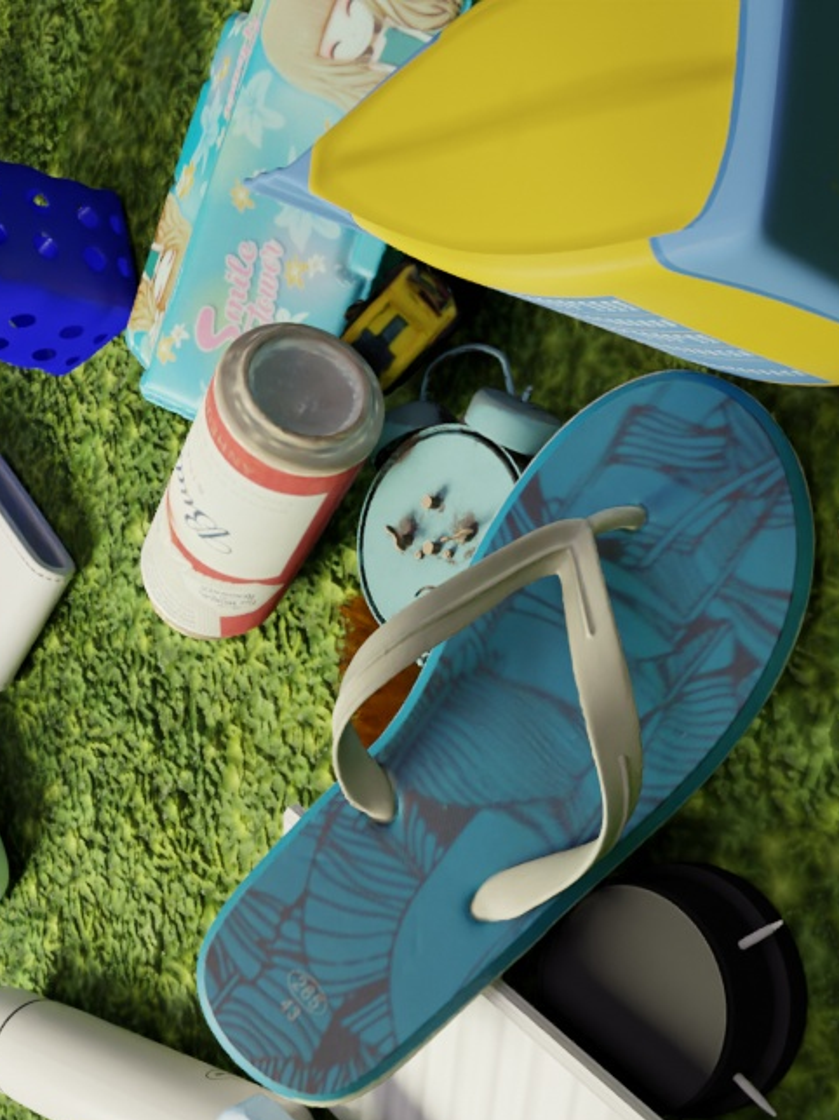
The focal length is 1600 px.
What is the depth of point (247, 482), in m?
0.629
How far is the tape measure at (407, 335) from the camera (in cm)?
64.2
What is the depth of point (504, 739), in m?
0.511
